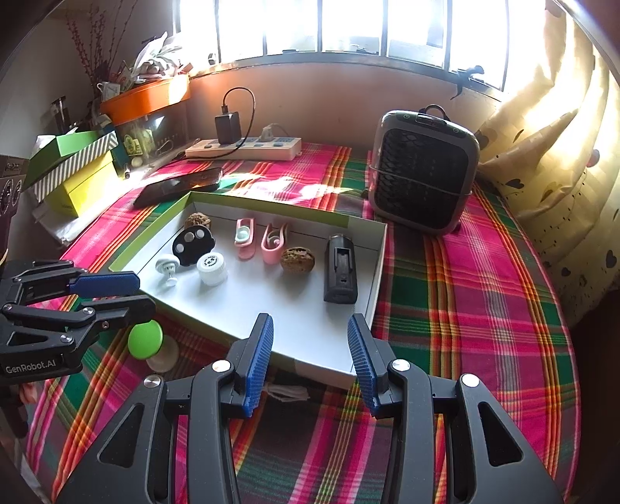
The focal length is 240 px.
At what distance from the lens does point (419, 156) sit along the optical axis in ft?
0.68

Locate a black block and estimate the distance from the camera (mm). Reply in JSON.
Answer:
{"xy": [340, 271], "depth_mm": 194}

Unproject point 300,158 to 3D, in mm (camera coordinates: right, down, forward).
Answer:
(-15, -193, 425)

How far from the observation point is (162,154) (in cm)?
51.3

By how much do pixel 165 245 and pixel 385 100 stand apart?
1.602 feet

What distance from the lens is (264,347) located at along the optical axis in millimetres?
95

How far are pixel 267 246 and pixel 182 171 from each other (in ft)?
1.10

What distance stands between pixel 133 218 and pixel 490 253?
0.52 meters

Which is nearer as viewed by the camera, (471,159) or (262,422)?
(262,422)

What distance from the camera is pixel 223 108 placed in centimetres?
40.2

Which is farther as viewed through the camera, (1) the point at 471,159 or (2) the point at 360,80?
(2) the point at 360,80

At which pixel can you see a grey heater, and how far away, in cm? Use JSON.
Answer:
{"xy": [422, 175], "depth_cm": 21.6}

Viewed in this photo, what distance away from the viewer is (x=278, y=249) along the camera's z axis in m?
0.22

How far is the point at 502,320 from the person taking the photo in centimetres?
17.4

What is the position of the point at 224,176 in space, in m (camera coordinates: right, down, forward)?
(-0.144, -0.145, 0.377)

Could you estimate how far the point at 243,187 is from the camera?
33.9 cm

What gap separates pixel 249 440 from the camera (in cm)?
12.0

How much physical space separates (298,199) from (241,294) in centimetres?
16.1

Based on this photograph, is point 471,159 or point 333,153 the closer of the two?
point 471,159
